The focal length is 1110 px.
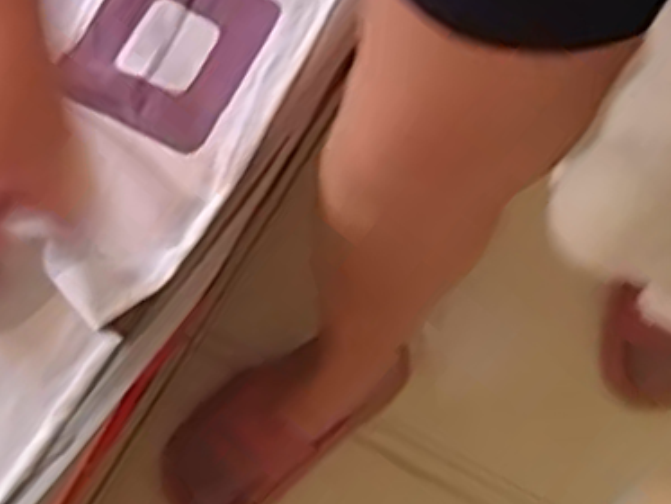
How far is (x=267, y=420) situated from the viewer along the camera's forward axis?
947mm

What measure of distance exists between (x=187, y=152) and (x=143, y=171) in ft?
0.117

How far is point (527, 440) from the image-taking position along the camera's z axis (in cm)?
108.7

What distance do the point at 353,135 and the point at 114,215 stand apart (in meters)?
0.161

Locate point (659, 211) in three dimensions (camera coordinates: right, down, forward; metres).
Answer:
(0.122, -0.014, 0.456)

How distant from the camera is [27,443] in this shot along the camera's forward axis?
0.658 m

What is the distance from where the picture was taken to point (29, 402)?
67.3 cm

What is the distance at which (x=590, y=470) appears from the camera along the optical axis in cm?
106.6

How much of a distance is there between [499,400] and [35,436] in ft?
1.816

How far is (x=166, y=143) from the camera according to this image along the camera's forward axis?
0.752m

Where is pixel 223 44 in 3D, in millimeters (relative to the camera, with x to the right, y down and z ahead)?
(-82, -145, 793)

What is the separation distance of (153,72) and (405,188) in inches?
8.35

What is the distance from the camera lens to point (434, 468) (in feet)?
3.691

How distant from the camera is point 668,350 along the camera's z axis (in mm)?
1051

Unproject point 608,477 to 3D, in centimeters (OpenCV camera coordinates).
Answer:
(24.8, 21.1, 105.9)

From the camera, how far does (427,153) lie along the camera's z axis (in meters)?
0.653
